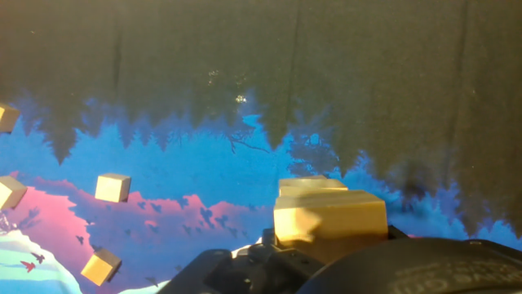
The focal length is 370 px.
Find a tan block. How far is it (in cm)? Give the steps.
Pixel: (100, 269)
Edge pixels: (89, 259), (113, 275)
Span in pixels = √((113 − 89)² + (275 − 259)²) = 29 px
True span ≈ 3.7 cm
Depth = focal length × true span / span in pixels = 370 × 3.7 / 29 = 47.2 cm
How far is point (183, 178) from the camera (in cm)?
49.0
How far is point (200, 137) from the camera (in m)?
0.49
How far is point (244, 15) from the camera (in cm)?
48.2
